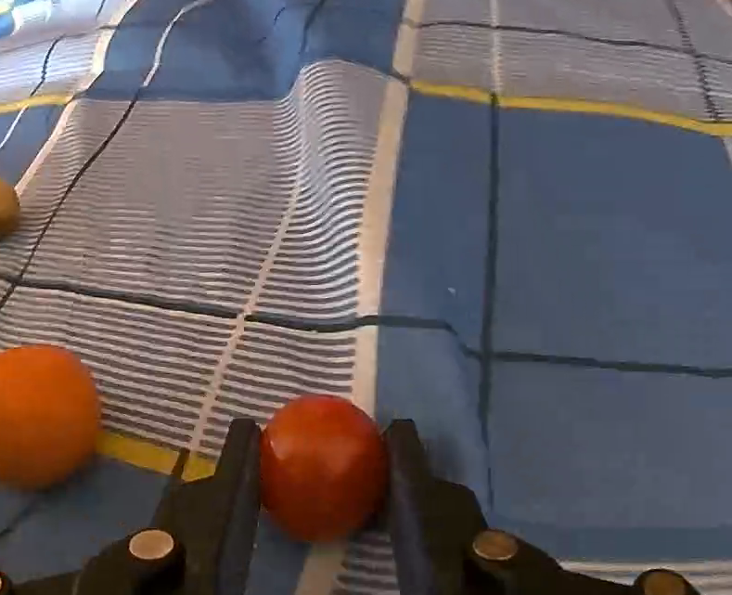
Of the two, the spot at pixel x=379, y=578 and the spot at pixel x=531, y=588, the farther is the spot at pixel x=379, y=578.
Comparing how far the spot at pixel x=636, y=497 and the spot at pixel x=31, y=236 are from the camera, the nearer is the spot at pixel x=636, y=497.
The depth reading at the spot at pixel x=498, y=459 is 4.9 inches.
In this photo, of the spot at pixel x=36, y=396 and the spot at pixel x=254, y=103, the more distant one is the spot at pixel x=254, y=103.
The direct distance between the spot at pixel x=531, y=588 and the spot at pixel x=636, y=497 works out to 2.3 inches.
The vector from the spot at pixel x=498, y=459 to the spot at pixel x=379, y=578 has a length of 1.5 inches.
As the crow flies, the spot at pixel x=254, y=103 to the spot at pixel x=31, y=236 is 4.1 inches.
